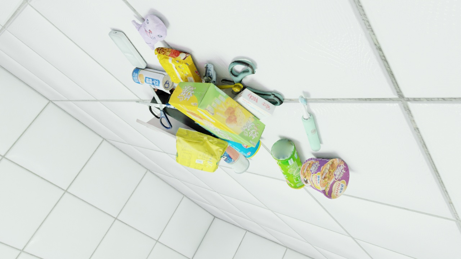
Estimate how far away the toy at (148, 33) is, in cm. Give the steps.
Opposite edges: (133, 20), (154, 50)
True size across the view ≈ 8.4 cm
Size in the image = sqrt((154 - 133)^2 + (50 - 20)^2) = 37 px
Focal length ≈ 330 px
Depth = focal length * true size / size in the image = 330 * 8.4 / 37 = 74.9 cm
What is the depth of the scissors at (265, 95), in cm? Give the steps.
Opposite edges: (229, 72), (283, 96)
True size across the view ≈ 14.0 cm
Size in the image = sqrt((283 - 229)^2 + (96 - 72)^2) = 59 px
Depth = focal length * true size / size in the image = 330 * 14.0 / 59 = 78.3 cm
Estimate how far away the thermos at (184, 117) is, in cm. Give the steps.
Opposite edges: (149, 109), (217, 137)
True size across the view ≈ 23.8 cm
Size in the image = sqrt((217 - 149)^2 + (137 - 109)^2) = 74 px
Depth = focal length * true size / size in the image = 330 * 23.8 / 74 = 106.1 cm
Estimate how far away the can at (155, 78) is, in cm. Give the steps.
Opposite edges: (132, 72), (173, 84)
True size across the view ≈ 12.9 cm
Size in the image = sqrt((173 - 132)^2 + (84 - 72)^2) = 43 px
Depth = focal length * true size / size in the image = 330 * 12.9 / 43 = 99.0 cm
